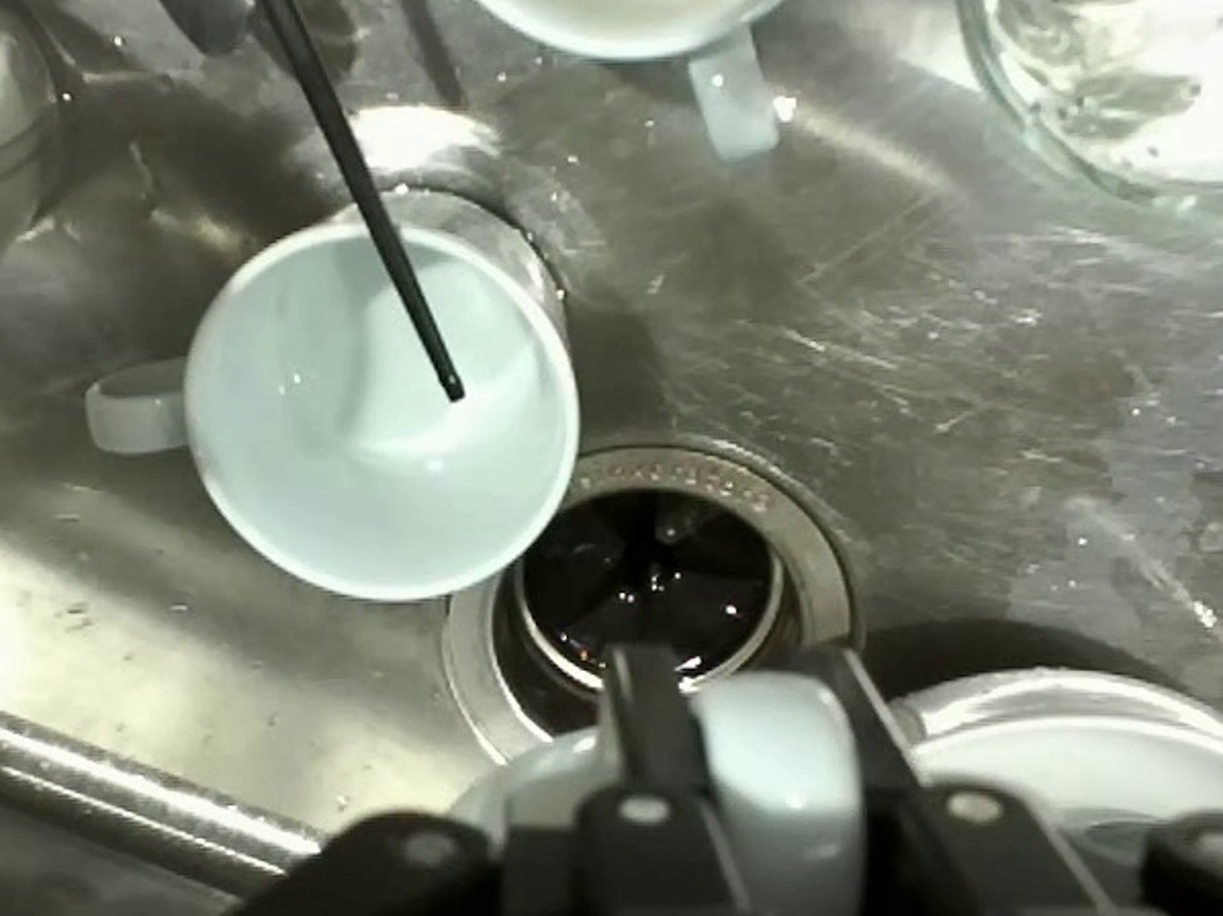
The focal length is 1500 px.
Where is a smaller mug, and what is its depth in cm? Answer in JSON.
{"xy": [389, 487], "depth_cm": 34.8}
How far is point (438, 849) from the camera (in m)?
0.12
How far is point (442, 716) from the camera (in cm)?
44.4
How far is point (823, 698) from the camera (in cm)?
15.3
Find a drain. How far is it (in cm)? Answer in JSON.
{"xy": [680, 559], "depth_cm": 44.0}
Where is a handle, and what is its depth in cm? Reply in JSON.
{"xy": [735, 99], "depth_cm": 29.7}
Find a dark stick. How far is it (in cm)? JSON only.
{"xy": [336, 119], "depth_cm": 29.7}
